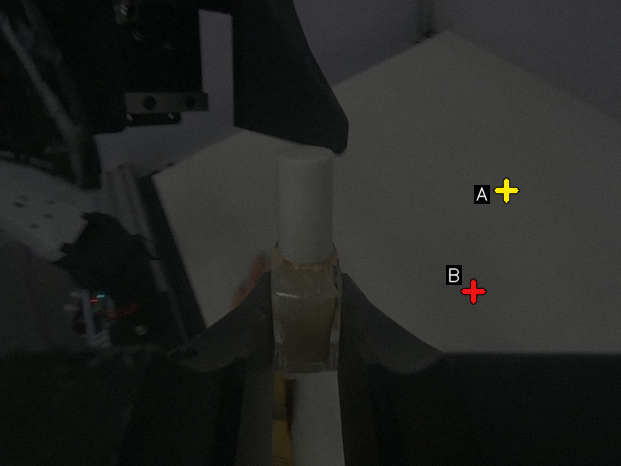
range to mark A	55.6 cm.
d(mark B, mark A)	17.9 cm.
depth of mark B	47.8 cm.
